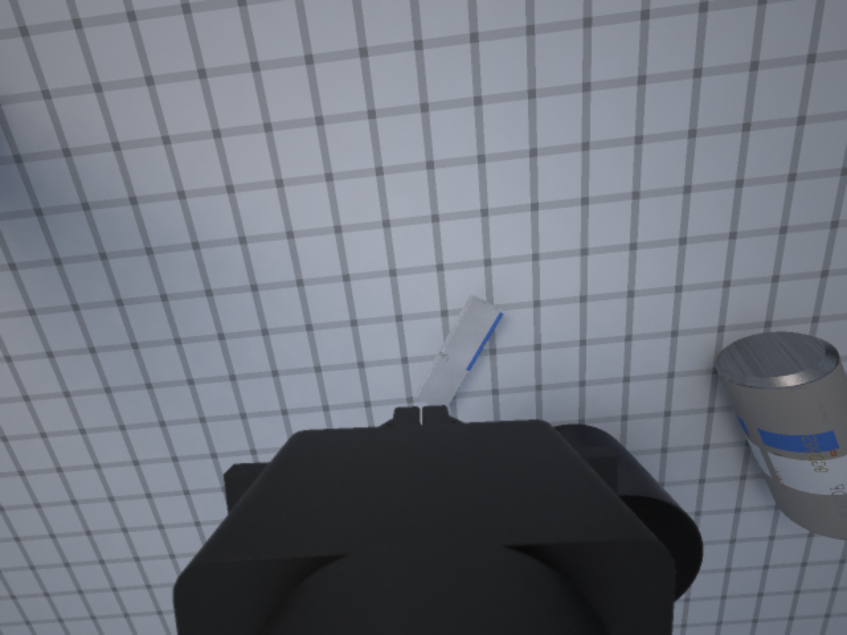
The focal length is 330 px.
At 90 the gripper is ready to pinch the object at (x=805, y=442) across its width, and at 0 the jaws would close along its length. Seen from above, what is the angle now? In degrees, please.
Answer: 59°
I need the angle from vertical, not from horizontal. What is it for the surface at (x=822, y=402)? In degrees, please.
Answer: 83°
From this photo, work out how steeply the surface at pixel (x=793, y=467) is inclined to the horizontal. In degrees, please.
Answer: 55°
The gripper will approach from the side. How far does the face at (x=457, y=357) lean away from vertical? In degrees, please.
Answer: 90°
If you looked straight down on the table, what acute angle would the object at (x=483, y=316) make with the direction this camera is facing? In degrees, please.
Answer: 26°
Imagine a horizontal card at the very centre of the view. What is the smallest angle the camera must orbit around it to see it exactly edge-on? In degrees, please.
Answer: 75°
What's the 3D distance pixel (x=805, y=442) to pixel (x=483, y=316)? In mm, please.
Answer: 198 millimeters
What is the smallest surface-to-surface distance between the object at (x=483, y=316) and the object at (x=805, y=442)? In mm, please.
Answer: 144 millimeters
